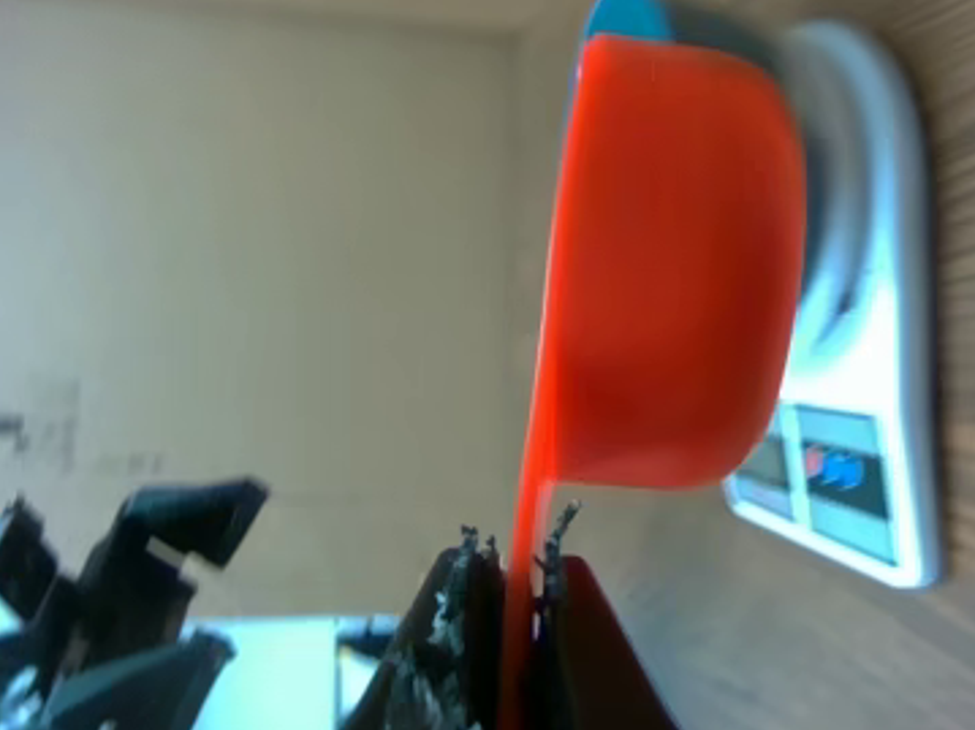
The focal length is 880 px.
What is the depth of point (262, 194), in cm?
105.1
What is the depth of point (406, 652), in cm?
6.9
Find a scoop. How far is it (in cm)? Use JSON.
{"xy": [674, 256], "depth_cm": 10.0}
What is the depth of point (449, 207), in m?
1.12
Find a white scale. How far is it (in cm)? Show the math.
Position in the image: (832, 484)
Edge pixels: (816, 22), (834, 559)
Size in the image = √((834 - 816)² + (559 - 22)²) = 537 px
Actual size ≈ 21.4 cm
Distance = focal length × actual size / size in the image = 880 × 21.4 / 537 = 35.1 cm
